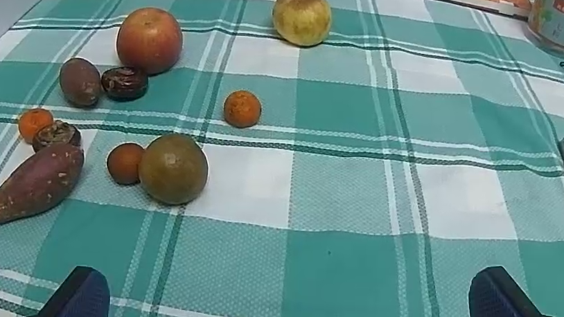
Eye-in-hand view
The answer for where the brown round fruit seen at (174, 162) is vertically in the image relative to the yellow fruit seen at (301, 15) is down.
To reach the yellow fruit seen at (301, 15), the brown round fruit seen at (174, 162) would have to move horizontally in the image, toward the right.
Pushing the yellow fruit seen at (301, 15) to the brown round fruit seen at (174, 162) moves it, in depth from the camera, closer
